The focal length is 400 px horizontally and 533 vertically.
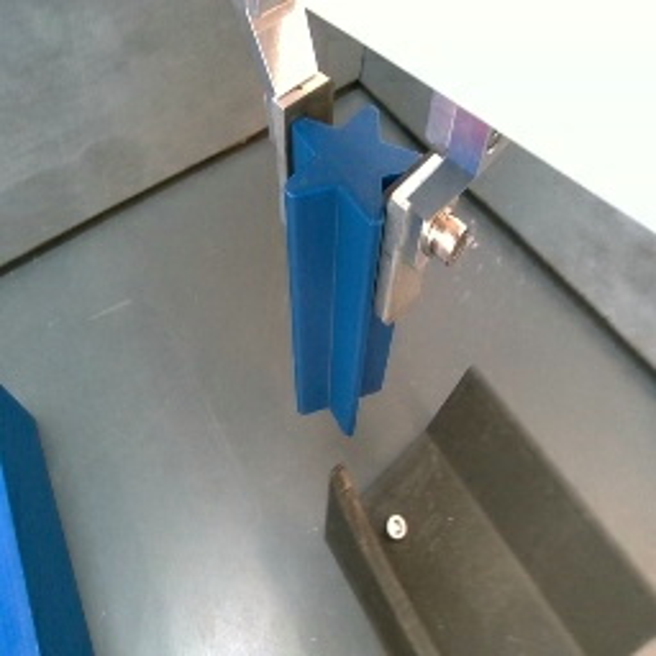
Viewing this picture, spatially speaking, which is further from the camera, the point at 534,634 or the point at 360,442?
the point at 360,442

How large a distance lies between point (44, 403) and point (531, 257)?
357mm

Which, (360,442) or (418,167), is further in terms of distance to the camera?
(360,442)

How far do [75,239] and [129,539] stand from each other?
0.190 m

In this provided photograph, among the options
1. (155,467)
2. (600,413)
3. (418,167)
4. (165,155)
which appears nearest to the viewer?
(418,167)

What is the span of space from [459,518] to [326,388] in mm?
102

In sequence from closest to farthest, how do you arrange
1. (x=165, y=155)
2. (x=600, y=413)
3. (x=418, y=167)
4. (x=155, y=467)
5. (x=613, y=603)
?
1. (x=418, y=167)
2. (x=613, y=603)
3. (x=155, y=467)
4. (x=600, y=413)
5. (x=165, y=155)

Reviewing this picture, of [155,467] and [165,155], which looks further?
[165,155]

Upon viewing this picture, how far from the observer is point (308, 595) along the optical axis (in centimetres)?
20.9

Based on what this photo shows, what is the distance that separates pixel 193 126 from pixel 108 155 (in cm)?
7.0

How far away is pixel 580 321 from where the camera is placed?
0.955 ft

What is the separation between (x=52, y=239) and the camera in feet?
0.997

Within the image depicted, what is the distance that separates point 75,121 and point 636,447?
0.424 m

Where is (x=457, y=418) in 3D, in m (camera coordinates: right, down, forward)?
(0.079, 0.038, 0.232)

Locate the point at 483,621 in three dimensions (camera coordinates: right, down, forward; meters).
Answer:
(0.082, 0.109, 0.199)

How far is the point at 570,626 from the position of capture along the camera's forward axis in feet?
0.647

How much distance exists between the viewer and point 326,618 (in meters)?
0.205

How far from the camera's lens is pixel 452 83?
7.6 centimetres

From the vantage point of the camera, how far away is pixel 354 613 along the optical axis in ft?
0.675

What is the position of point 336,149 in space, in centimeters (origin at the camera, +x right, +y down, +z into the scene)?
(0.5, -4.3, 12.8)

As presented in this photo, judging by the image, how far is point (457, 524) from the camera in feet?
0.721

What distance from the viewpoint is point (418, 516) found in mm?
221
